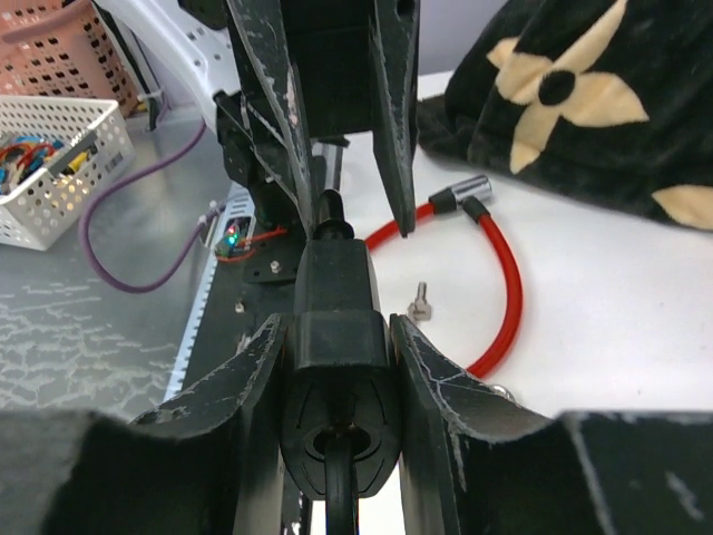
Find the distance between the point at 537,394 and the point at 606,265.
A. 6 centimetres
B. 14 centimetres
Answer:
B.
Find the distance between the point at 286,360 and the point at 645,167.
A. 42 centimetres
B. 65 centimetres
Answer:
A.
Find the distance between the point at 204,76 and the point at 70,202.
A. 29 centimetres
B. 54 centimetres
C. 15 centimetres
D. 8 centimetres
Answer:
A.
How much further away from here is the point at 70,202 than the point at 537,394?
A. 23 centimetres
B. 16 centimetres
Answer:
A.
Range to the point at 204,76?
A. 10 centimetres
B. 41 centimetres
C. 20 centimetres
Answer:
B.
What's the camera depth reading for the point at 674,225?
A. 77 centimetres
B. 43 centimetres
C. 24 centimetres
Answer:
B.
